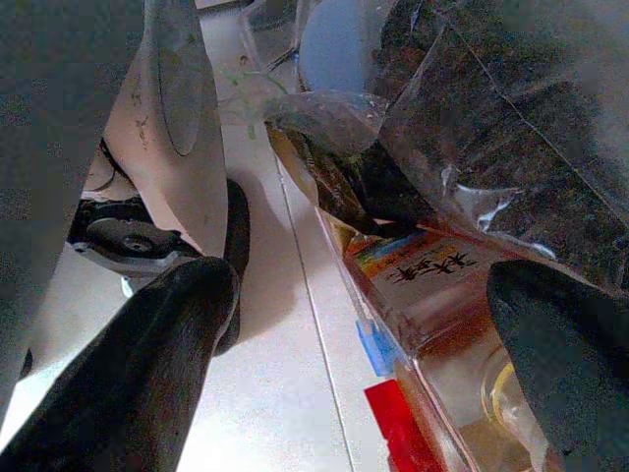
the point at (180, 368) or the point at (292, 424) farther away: The point at (292, 424)
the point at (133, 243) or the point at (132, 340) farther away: The point at (133, 243)
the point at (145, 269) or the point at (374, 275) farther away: The point at (145, 269)
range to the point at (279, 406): 53.6 centimeters
